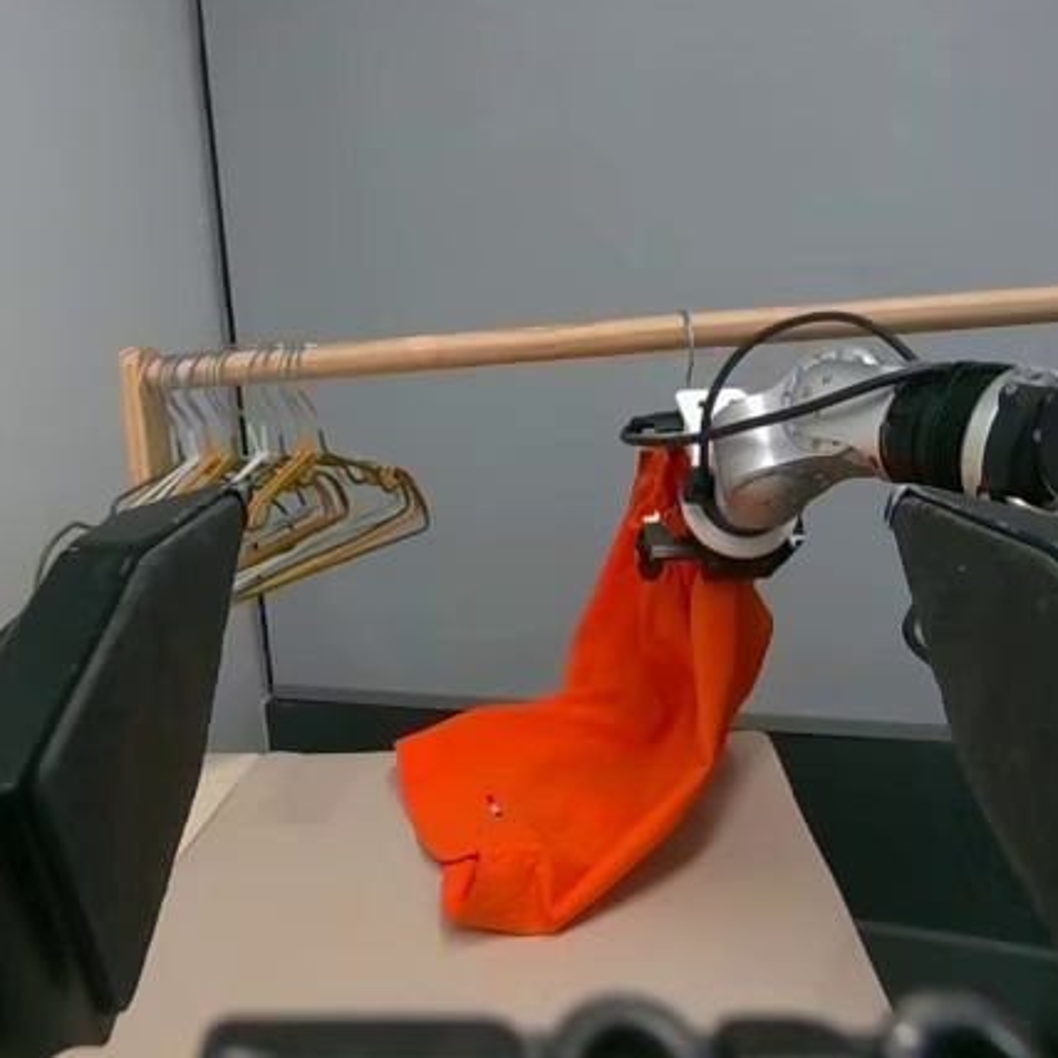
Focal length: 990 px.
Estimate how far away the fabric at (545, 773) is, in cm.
55.7
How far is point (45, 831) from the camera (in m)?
0.063
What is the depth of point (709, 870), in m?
0.540
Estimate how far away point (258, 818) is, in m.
0.653
